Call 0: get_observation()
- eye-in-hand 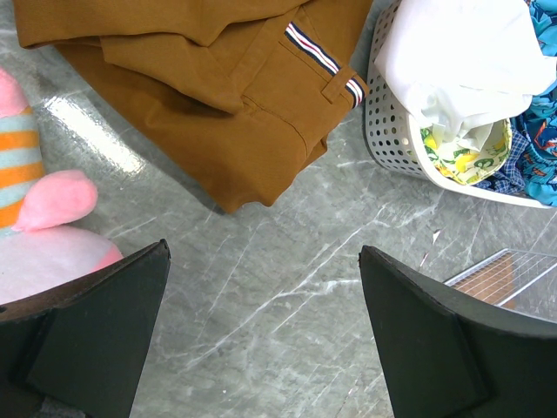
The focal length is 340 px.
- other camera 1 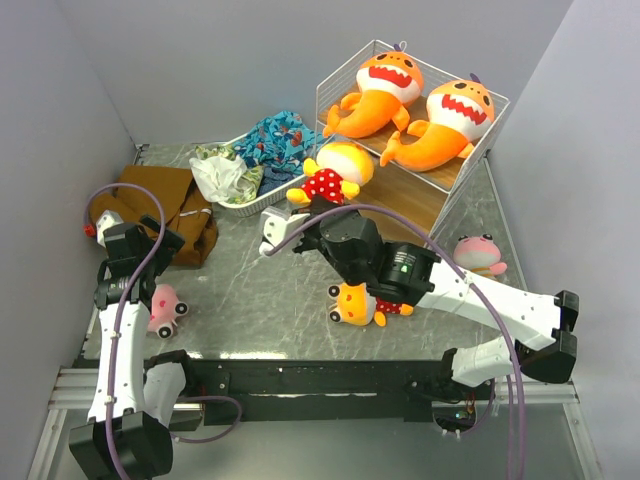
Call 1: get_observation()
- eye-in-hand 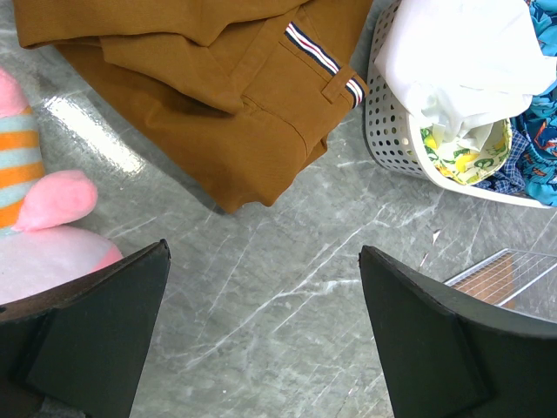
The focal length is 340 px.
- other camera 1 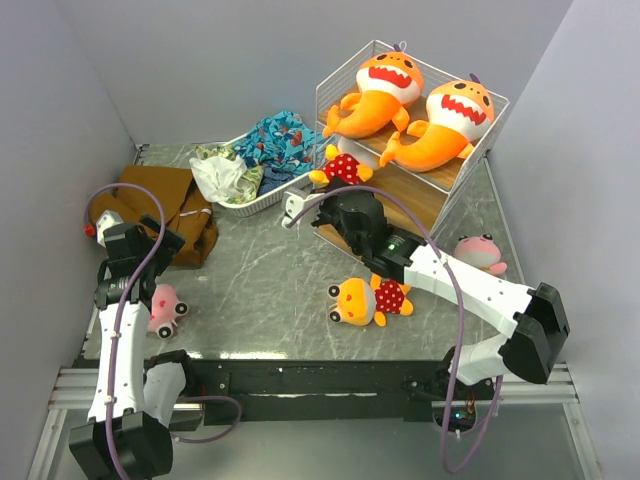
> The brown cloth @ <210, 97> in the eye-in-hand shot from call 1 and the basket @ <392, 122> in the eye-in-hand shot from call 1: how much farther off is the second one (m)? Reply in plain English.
The additional distance from the camera to the basket @ <392, 122> in the eye-in-hand shot from call 1, beyond the brown cloth @ <210, 97> in the eye-in-hand shot from call 1, is 0.124 meters.
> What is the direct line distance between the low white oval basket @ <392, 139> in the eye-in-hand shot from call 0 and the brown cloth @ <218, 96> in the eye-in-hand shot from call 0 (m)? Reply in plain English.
The distance separating the low white oval basket @ <392, 139> in the eye-in-hand shot from call 0 and the brown cloth @ <218, 96> in the eye-in-hand shot from call 0 is roughly 0.198 meters.
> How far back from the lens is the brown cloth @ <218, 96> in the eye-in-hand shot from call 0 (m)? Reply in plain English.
The brown cloth @ <218, 96> in the eye-in-hand shot from call 0 sits 0.208 meters from the camera.
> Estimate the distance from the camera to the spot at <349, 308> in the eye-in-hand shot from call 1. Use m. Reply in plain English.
Along the camera's viewing axis, the spot at <349, 308> in the eye-in-hand shot from call 1 is 0.389 meters out.
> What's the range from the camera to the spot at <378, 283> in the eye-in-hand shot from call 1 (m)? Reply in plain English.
The spot at <378, 283> in the eye-in-hand shot from call 1 lies at roughly 0.121 meters from the camera.
